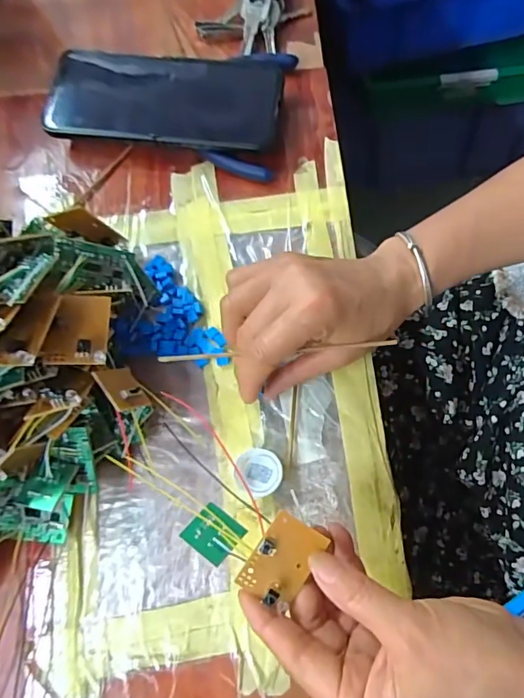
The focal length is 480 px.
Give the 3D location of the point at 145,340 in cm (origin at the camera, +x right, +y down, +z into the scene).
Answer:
(-7.4, -0.4, 36.0)

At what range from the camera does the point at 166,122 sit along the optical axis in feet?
1.314

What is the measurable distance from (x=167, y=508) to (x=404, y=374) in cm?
20.3

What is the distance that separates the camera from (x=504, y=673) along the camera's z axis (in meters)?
0.178

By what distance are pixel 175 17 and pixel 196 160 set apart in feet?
0.540

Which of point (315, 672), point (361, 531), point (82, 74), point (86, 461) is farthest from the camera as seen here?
point (82, 74)

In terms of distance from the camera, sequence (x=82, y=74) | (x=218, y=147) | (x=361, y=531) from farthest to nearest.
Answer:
(x=82, y=74) > (x=218, y=147) > (x=361, y=531)

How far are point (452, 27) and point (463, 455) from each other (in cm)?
77.9

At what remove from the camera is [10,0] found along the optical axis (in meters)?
0.514

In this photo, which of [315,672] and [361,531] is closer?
[315,672]

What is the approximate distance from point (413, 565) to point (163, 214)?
0.358m

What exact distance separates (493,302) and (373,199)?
941 mm

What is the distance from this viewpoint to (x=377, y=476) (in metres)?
0.299

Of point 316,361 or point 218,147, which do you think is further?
point 218,147

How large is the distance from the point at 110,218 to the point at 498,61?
2.569ft

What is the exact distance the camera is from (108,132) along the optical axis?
1.352ft

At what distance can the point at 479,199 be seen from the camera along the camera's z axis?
1.087 ft

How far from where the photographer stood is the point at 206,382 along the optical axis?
1.133ft

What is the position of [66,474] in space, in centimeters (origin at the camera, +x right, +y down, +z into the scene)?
(-11.1, 7.8, 31.6)

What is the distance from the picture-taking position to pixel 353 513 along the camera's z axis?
294 millimetres

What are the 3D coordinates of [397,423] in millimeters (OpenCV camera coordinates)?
(118, 65, 386)

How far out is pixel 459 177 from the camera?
1.182 meters
